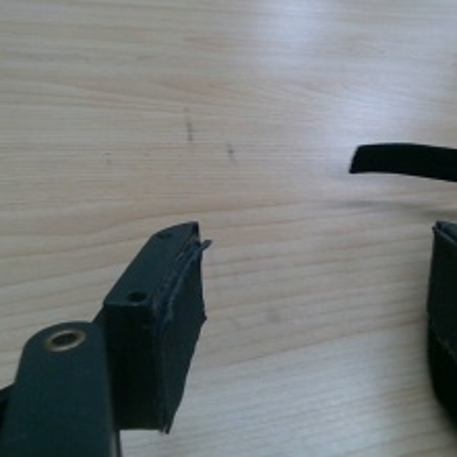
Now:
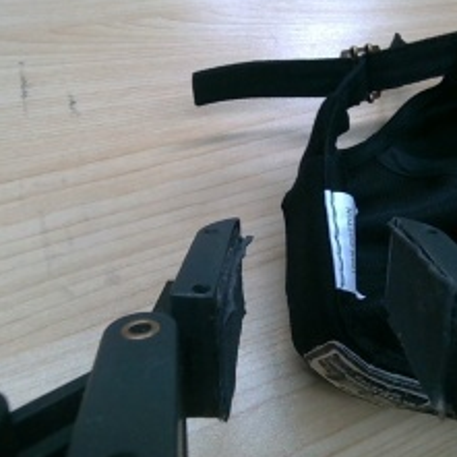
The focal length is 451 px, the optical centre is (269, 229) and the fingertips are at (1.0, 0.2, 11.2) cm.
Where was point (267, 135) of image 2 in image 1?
[400, 207]
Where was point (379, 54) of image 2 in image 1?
out of view
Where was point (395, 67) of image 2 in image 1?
out of view
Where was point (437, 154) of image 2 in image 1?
out of view
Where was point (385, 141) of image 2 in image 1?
out of view
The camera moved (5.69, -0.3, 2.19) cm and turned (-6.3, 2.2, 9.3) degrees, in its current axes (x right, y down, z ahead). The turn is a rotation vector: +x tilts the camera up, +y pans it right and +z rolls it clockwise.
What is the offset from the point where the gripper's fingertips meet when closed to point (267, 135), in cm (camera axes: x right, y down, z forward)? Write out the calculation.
In image 1: (400, 207)
Lens distortion: small
With the camera's turn undone = (400, 207) rotated by (6.3, -2.2, -9.3) degrees = (374, 138)
Shift in x = 374 − 267 = 107 px
Pixels from centre = 374 − 269 = 105 px
Depth = (focal length × move right − pixels from centre × move ahead) ÷ shift = (451 × 5.69 − 105 × 2.19) ÷ 107 = (2566.19 − 229.95) ÷ 107 = 2336.24 ÷ 107 = 21.8 cm
Right of the camera = (x − centre x) × depth ÷ focal length = (267 − 269) × 21.8 ÷ 451 = -0.1 cm
Down from the camera = (y − centre y) × depth ÷ focal length = (135 − 229) × 21.8 ÷ 451 = -4.5 cm
From the fingertips = (right, down, depth) − fingertips = (-0.1, -4.5, 21.8) − (1.0, 0.2, 11.2) = (-1.1, -4.7, 10.6) cm
Between the fingers? no
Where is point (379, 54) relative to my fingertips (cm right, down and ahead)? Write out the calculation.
In image 1: out of view, so can't triangulate
Depth by eye ≈ 19.6 cm
Right of the camera = (x − centre x) × depth ÷ focal length = (379 − 269) × 19.6 ÷ 451 = 4.8 cm
Down from the camera = (y − centre y) × depth ÷ focal length = (54 − 229) × 19.6 ÷ 451 = -7.6 cm
From the fingertips = (right, down, depth) − fingertips = (4.8, -7.6, 19.6) − (1.0, 0.2, 11.2) = (3.8, -7.8, 8.4) cm
Between the fingers? no
